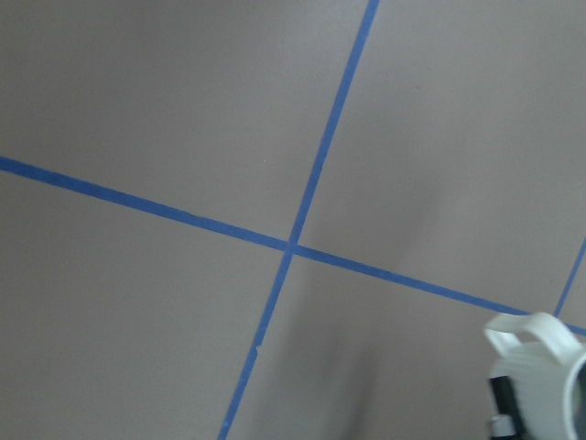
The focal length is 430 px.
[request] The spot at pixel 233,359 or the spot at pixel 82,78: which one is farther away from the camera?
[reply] Farther: the spot at pixel 233,359
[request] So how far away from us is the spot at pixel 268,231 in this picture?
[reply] It's about 39.1 cm away.
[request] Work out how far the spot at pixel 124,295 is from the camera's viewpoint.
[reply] About 35.7 cm from the camera.
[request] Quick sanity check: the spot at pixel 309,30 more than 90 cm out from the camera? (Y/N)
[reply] N
